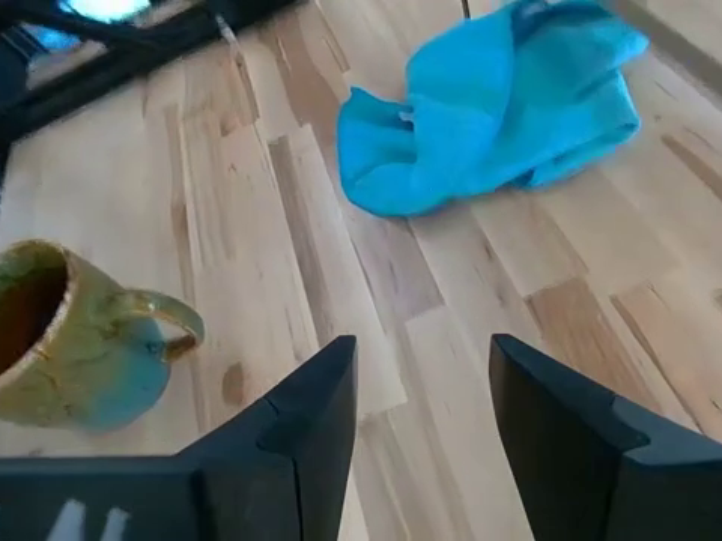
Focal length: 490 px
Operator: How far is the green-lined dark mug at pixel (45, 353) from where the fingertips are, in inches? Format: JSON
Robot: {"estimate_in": 9.1}
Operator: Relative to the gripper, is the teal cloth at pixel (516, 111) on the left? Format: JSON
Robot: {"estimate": false}
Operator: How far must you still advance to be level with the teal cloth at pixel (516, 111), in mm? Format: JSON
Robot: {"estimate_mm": 276}
